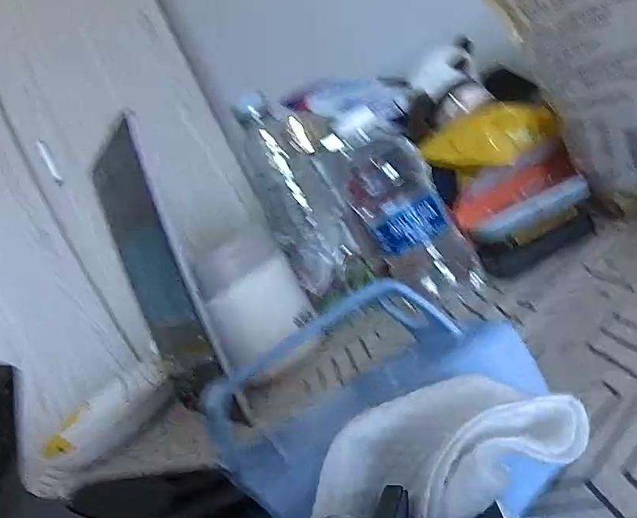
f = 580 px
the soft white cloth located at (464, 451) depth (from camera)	11.8 centimetres
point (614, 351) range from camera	25.8 centimetres
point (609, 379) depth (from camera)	24.1 centimetres
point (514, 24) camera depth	45.2 centimetres
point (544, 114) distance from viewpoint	47.8 centimetres
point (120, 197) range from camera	47.3 centimetres
